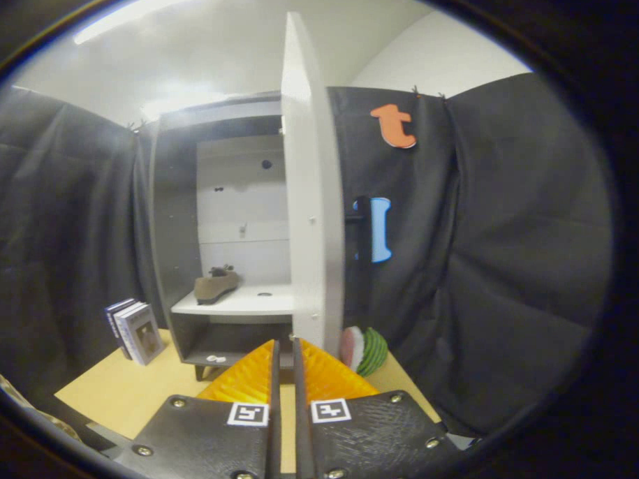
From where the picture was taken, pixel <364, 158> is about 83.2 cm away.
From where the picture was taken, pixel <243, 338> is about 67.3 cm away.
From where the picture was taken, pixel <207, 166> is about 72.3 cm away.
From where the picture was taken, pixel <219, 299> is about 56.6 cm away.
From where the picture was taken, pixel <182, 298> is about 55.4 cm away.
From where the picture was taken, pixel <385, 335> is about 92.6 cm away.
